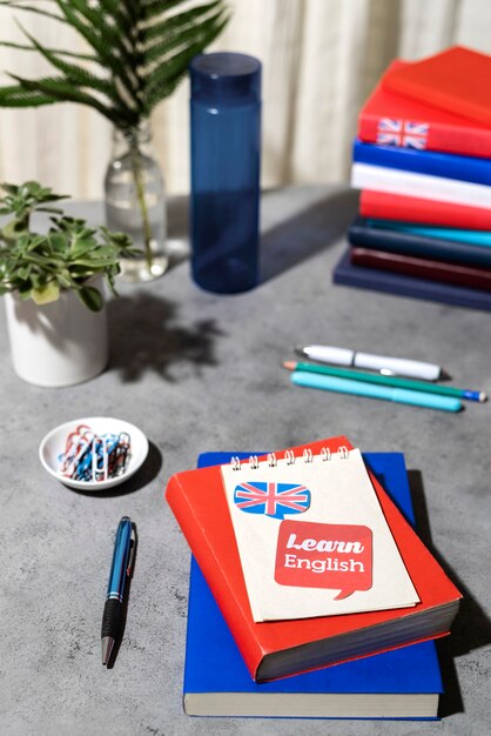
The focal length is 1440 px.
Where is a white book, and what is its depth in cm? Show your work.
Location: (315, 539)
Opposite edges: (223, 466), (404, 607)
Apparent span = sqrt((404 - 223)^2 + (607 - 466)^2) = 229 px
Actual span: about 15.2 cm
Depth = focal length * actual span / apparent span = 1440 * 15.2 / 229 = 95.6 cm
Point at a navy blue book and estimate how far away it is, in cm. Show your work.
Location: (317, 688)
Opposite edges: (186, 664), (432, 643)
Apparent span = sqrt((432 - 186)^2 + (664 - 643)^2) = 247 px
Actual span: about 15.5 cm
Depth = focal length * actual span / apparent span = 1440 * 15.5 / 247 = 90.4 cm
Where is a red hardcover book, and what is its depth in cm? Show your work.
Location: (304, 633)
Opposite edges: (166, 496), (441, 635)
Apparent span = sqrt((441 - 166)^2 + (635 - 496)^2) = 308 px
Actual span: about 19.6 cm
Depth = focal length * actual span / apparent span = 1440 * 19.6 / 308 = 91.6 cm
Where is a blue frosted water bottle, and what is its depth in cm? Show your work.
Location: (226, 171)
Opposite edges: (226, 53), (226, 293)
Apparent span = 293 - 53 = 240 px
Actual span: about 20.6 cm
Depth = focal length * actual span / apparent span = 1440 * 20.6 / 240 = 123.6 cm
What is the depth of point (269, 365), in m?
1.20
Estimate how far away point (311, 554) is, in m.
0.94
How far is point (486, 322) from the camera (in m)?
1.26
